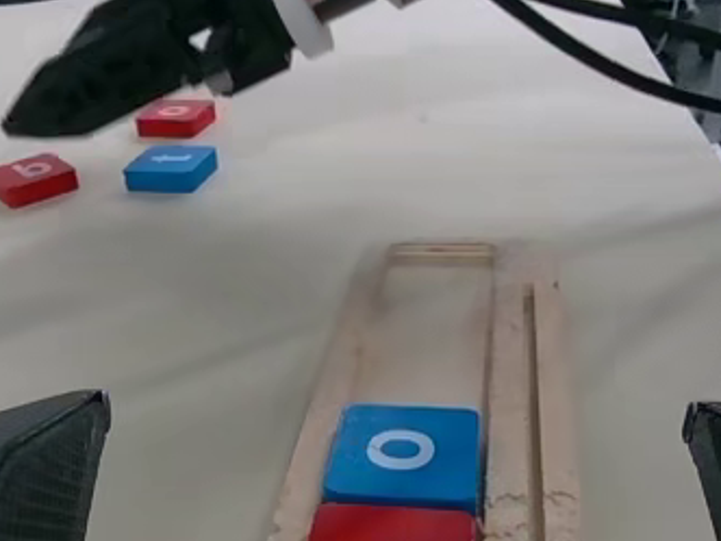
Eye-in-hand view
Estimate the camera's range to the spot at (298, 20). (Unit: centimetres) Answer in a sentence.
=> The distance between the lens and the spot at (298, 20) is 26.6cm.
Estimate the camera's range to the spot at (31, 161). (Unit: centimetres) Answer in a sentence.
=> The distance between the lens and the spot at (31, 161) is 36.1cm.
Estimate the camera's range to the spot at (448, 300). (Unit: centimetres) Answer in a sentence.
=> The distance between the lens and the spot at (448, 300) is 24.2cm.
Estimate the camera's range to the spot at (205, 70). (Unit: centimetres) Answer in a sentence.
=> The distance between the lens and the spot at (205, 70) is 28.2cm.
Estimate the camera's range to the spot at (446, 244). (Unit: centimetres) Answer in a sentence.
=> The distance between the lens and the spot at (446, 244) is 26.7cm.
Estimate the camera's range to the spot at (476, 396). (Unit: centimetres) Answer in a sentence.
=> The distance between the lens and the spot at (476, 396) is 19.8cm.
